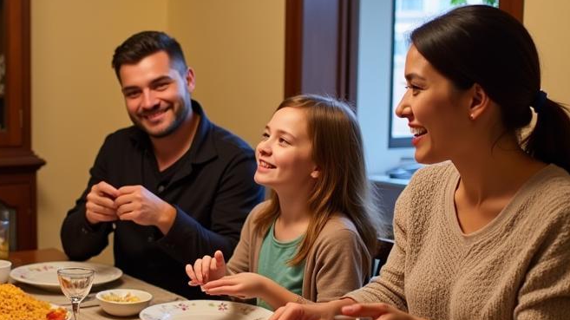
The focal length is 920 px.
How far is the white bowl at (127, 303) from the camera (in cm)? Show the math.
Endpoints: (95, 298), (152, 298)
True span ~ 12.5 cm
Apparent span = 152 - 95 = 57 px
Depth = focal length * true span / apparent span = 920 * 12.5 / 57 = 201.8 cm
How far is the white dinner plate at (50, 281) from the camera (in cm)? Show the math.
Endpoints: (10, 276), (122, 276)
True span ~ 29.2 cm
Apparent span = 122 - 10 = 112 px
Depth = focal length * true span / apparent span = 920 * 29.2 / 112 = 239.9 cm
